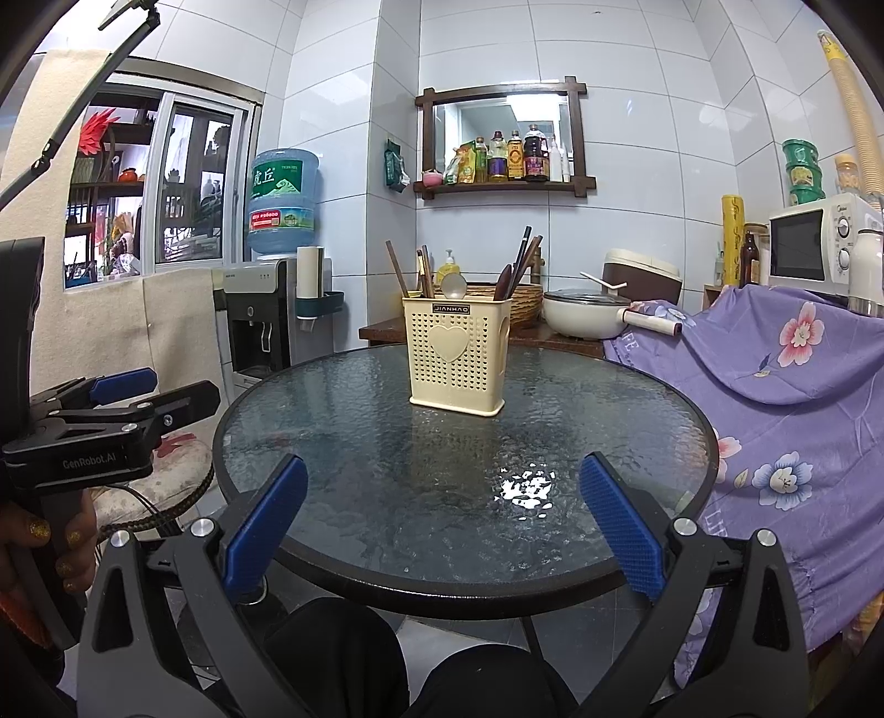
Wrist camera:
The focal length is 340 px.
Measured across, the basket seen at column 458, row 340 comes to fourteen centimetres.
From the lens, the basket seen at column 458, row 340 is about forty-five centimetres away.
